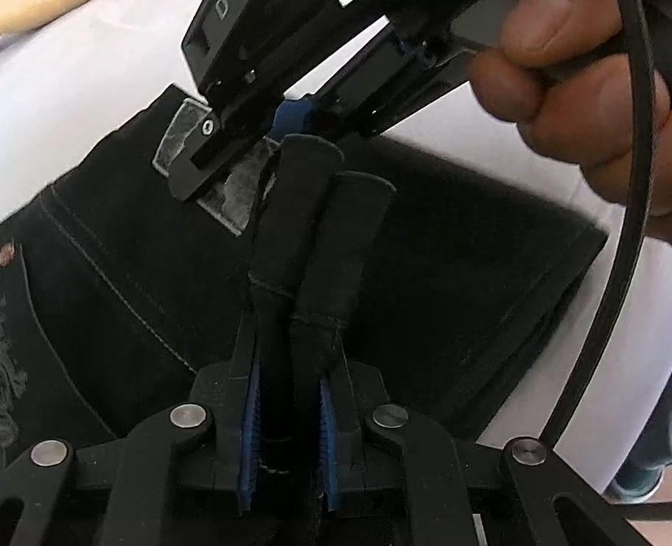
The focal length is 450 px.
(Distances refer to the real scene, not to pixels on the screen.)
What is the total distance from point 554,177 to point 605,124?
0.12 metres

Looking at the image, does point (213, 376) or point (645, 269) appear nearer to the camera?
point (213, 376)

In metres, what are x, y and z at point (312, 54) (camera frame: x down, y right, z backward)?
(-0.061, -0.006, -0.120)

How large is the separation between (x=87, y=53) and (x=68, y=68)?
0.03m

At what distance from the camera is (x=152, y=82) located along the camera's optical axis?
1.193ft

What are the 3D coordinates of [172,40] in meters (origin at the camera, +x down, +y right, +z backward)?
(-0.239, -0.167, -0.414)

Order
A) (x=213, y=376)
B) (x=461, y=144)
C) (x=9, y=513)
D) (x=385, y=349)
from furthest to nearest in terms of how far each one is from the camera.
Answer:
(x=461, y=144) → (x=385, y=349) → (x=213, y=376) → (x=9, y=513)

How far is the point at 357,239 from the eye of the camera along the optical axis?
4.22 inches

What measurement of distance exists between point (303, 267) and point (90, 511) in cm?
7.3

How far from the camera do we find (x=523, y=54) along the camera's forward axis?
3.57 inches

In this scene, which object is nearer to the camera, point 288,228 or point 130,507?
point 130,507

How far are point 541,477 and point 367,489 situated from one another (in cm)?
3.2

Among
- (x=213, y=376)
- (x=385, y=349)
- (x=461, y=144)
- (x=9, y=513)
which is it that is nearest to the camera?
(x=9, y=513)

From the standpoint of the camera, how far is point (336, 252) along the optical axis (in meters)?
0.11

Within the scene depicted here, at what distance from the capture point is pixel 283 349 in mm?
112

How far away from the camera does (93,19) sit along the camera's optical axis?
578 mm

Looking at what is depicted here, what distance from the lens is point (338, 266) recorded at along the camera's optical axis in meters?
0.11

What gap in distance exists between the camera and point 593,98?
8.8 cm

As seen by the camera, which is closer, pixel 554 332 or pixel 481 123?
pixel 554 332

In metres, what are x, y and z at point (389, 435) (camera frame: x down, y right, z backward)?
(0.032, 0.011, -0.086)

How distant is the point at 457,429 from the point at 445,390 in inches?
0.56

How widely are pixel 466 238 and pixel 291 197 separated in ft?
0.33

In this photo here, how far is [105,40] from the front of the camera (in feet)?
1.60
